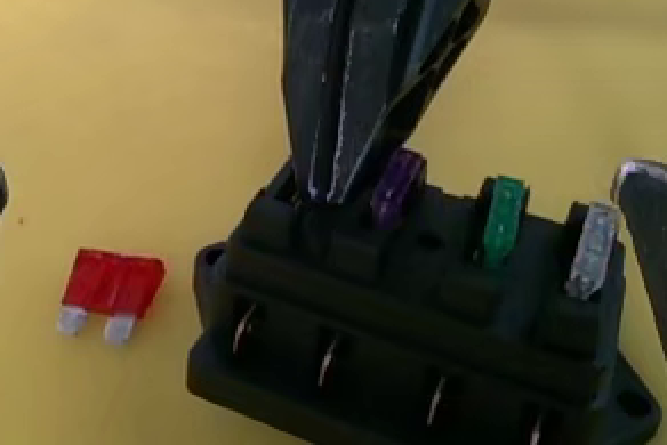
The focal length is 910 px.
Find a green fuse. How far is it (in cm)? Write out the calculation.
Position in the image: (510, 195)
Edges: (494, 267), (512, 180)
Size in the image = √((512 - 494)² + (267 - 180)²) = 89 px
Physical size ≈ 1.4 cm
Distance from the camera = focal length · physical size / size in the image = 910 · 1.4 / 89 = 14.3 cm
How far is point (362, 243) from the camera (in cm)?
14.3
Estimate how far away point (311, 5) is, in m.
0.144
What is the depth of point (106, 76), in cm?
24.2
